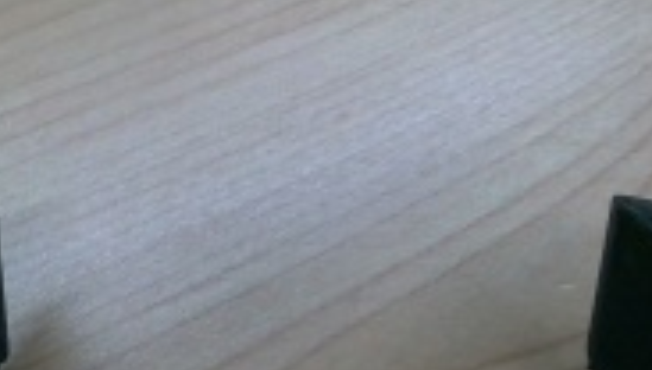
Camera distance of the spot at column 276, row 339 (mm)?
around 107 mm
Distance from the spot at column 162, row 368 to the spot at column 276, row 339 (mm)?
around 16 mm
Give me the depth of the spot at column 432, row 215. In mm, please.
around 118 mm
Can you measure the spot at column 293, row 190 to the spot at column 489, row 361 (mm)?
around 37 mm
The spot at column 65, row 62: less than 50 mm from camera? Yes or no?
no
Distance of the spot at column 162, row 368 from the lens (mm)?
around 103 mm
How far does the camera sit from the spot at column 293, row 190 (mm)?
around 117 mm
